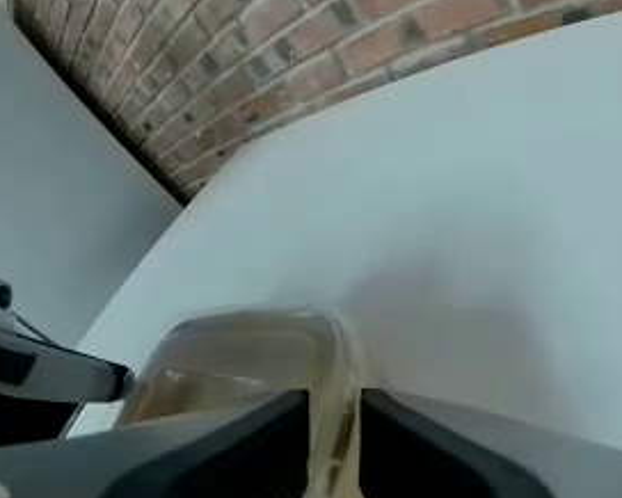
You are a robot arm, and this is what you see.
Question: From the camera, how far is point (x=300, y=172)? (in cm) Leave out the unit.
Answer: 41.9

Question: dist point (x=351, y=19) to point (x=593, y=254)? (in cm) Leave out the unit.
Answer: 41.2

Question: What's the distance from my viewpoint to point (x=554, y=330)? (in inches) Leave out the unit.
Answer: 5.1

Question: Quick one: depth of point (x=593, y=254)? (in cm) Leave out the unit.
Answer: 13.4

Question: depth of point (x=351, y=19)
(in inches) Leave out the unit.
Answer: 15.6

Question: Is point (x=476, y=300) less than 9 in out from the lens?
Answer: yes

